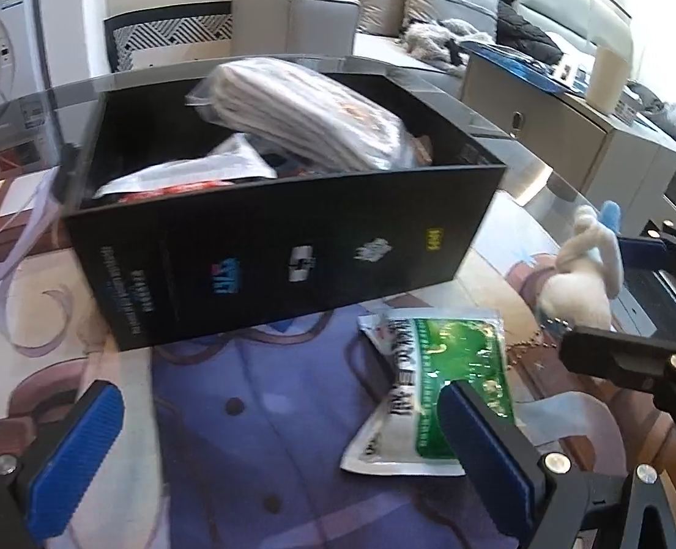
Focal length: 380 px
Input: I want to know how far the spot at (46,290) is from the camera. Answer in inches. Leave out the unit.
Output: 5.9
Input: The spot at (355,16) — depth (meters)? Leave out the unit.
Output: 0.780
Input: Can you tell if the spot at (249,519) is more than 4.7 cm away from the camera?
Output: yes
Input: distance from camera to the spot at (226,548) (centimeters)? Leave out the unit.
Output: 9.8
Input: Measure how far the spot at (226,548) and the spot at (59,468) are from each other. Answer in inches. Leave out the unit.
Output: 2.7
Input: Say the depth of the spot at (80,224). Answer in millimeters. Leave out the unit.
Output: 92
